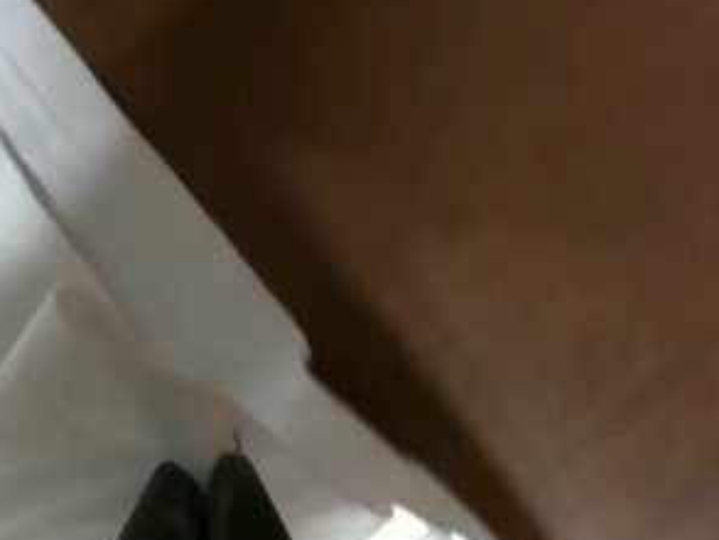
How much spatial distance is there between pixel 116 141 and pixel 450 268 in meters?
0.080

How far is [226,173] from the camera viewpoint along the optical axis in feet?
0.578

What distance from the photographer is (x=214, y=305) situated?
17.8 cm

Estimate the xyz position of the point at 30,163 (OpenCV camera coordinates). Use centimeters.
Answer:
(-7.6, -2.5, 17.3)

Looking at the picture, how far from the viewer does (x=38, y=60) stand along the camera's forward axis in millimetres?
172

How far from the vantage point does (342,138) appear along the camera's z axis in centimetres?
17.7

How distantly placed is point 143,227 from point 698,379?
0.404ft

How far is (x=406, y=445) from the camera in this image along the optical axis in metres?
0.182

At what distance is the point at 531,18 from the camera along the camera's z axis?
17.8 cm

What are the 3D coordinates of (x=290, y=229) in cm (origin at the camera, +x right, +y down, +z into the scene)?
(-1.6, -0.9, 17.8)

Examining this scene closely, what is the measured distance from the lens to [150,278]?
17.7cm

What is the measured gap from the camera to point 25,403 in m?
0.175

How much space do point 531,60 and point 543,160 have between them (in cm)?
2.2

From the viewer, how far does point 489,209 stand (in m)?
0.180

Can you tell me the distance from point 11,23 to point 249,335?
9.1cm

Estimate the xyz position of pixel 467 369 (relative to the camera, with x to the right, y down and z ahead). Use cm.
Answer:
(2.2, 2.1, 18.2)

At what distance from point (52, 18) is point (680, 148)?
0.140 metres

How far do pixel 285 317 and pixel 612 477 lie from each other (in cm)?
7.7
